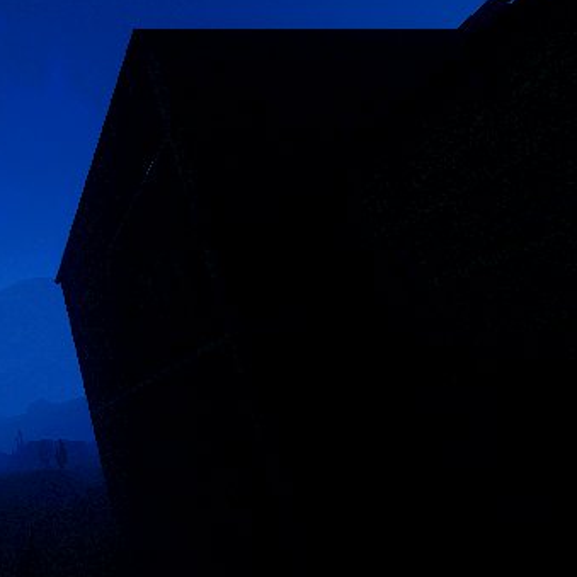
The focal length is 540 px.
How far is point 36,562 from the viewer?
21.2m

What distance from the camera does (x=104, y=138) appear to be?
13144mm

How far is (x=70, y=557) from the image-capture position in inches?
817

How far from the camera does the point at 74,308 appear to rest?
71.9ft

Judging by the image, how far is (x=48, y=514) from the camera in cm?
2935

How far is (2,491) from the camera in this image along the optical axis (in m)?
41.0

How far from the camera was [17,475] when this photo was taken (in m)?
51.7
